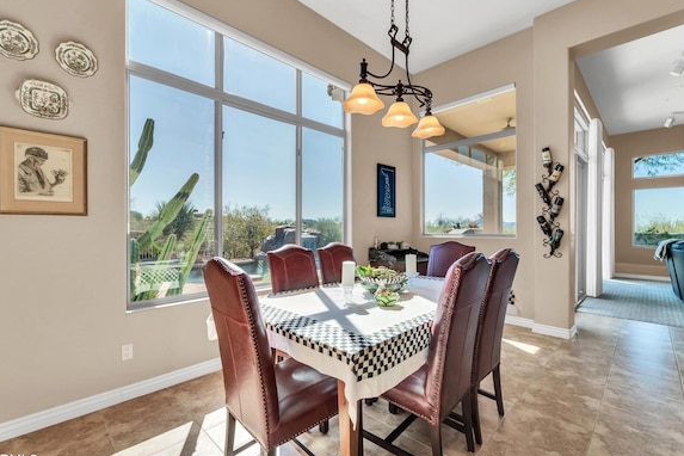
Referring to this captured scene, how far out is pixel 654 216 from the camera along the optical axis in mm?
7572

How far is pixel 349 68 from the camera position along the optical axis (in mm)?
4113

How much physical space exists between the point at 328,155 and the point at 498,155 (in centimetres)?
229

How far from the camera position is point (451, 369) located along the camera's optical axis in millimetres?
1527

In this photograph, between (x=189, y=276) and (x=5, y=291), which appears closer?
(x=5, y=291)

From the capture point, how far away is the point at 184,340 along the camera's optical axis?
8.55 ft

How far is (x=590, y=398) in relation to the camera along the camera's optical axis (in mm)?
2368

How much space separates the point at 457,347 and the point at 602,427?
134 cm

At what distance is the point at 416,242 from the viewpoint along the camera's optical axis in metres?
5.17

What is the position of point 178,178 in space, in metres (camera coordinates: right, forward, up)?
(-1.39, 2.69, 0.42)

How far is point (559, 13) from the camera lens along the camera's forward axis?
142 inches

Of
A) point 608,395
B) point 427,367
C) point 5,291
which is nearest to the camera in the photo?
point 427,367

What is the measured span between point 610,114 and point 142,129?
8.16 m

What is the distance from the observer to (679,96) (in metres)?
5.66

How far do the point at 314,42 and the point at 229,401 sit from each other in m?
3.66

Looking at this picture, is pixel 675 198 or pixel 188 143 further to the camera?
pixel 675 198

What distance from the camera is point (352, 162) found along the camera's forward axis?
420 cm

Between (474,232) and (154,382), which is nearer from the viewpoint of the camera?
(154,382)

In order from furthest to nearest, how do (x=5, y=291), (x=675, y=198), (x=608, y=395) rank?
(x=675, y=198)
(x=608, y=395)
(x=5, y=291)

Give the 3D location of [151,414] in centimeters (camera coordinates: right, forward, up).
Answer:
(-128, 212, -125)

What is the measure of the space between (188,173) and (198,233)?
53 cm

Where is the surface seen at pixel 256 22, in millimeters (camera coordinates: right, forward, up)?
(-839, 3104, 2001)

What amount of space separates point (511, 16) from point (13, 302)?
205 inches
